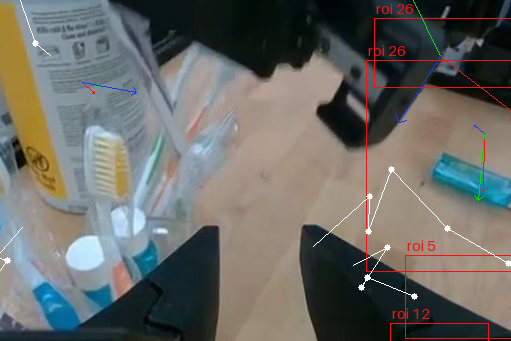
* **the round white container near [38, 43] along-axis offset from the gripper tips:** 164 millimetres
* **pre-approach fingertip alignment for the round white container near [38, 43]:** Left 118 millimetres; up 37 millimetres
